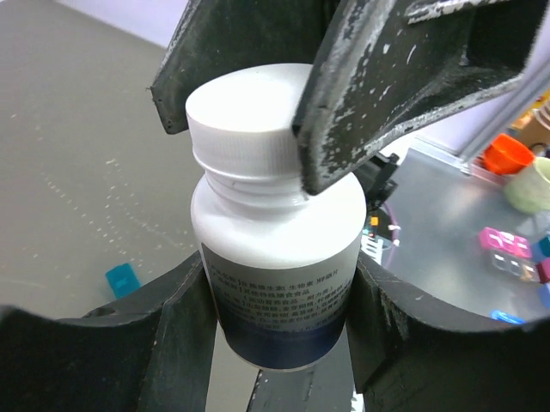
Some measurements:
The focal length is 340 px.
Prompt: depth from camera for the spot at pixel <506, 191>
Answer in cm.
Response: 71.1 cm

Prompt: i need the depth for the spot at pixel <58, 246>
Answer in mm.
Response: 413 mm

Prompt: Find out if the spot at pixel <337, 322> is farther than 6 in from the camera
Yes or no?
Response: no

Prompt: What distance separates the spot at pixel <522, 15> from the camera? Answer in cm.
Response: 8.4 cm

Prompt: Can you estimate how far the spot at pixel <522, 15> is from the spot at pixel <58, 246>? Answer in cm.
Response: 47.9 cm

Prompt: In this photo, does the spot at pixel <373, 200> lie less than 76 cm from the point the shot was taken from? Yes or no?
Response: yes

